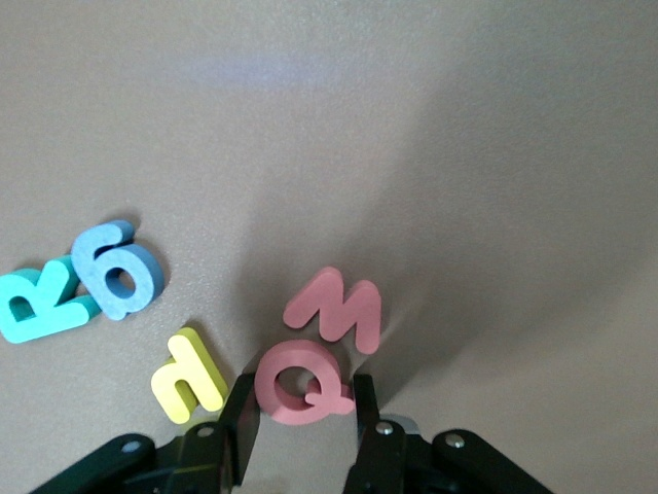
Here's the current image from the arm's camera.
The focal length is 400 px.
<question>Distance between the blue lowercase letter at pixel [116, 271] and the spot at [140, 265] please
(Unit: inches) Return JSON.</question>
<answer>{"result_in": 0.5}</answer>
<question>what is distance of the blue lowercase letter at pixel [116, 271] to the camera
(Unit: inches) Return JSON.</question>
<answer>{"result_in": 5.6}</answer>
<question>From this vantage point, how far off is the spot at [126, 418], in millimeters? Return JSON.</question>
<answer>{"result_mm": 161}</answer>
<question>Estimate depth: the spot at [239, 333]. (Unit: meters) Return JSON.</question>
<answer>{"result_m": 0.150}</answer>
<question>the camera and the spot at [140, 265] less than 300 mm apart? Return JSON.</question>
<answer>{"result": true}</answer>
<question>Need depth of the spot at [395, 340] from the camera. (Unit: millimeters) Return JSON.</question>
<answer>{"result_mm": 149}</answer>
